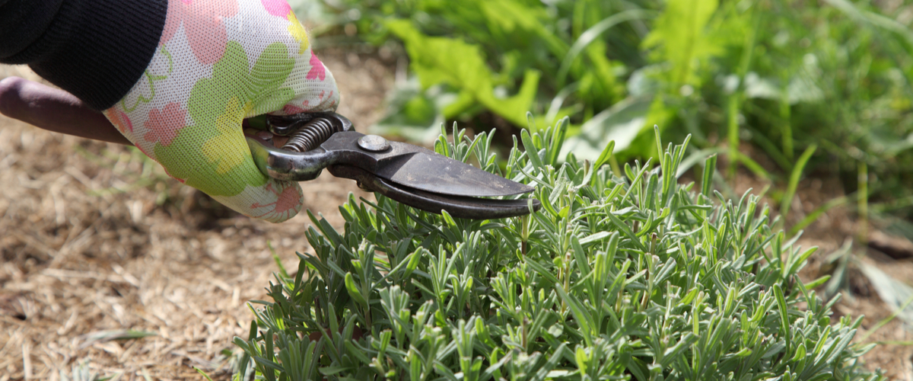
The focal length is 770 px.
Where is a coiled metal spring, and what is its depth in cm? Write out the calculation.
Location: (310, 136)
Opposite edges: (283, 149), (332, 123)
Span in the image = √((332 - 283)² + (149 - 123)²) = 55 px
True span ≈ 2.3 cm
Depth = focal length × true span / span in the image = 770 × 2.3 / 55 = 32.2 cm
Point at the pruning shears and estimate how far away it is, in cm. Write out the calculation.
Location: (384, 168)
Opposite edges: (247, 137), (540, 206)
Span in the image = √((540 - 247)² + (206 - 137)²) = 301 px
True span ≈ 11.9 cm
Depth = focal length × true span / span in the image = 770 × 11.9 / 301 = 30.4 cm
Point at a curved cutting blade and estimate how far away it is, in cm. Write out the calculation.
Location: (437, 198)
Opposite edges: (327, 168), (537, 209)
Span in the image = √((537 - 327)² + (209 - 168)²) = 214 px
True span ≈ 8.0 cm
Depth = focal length × true span / span in the image = 770 × 8.0 / 214 = 28.8 cm
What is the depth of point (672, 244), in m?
0.303
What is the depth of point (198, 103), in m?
0.309
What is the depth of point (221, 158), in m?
0.312
